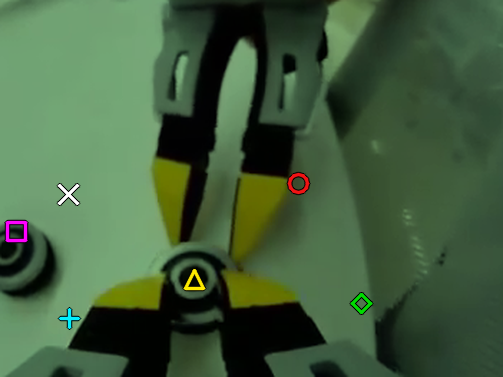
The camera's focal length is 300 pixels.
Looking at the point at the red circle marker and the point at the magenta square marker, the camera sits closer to the point at the magenta square marker.
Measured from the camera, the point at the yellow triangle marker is 134mm away.
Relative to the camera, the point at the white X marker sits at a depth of 168mm.
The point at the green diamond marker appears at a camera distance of 147mm.
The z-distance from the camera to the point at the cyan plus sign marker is 120mm.
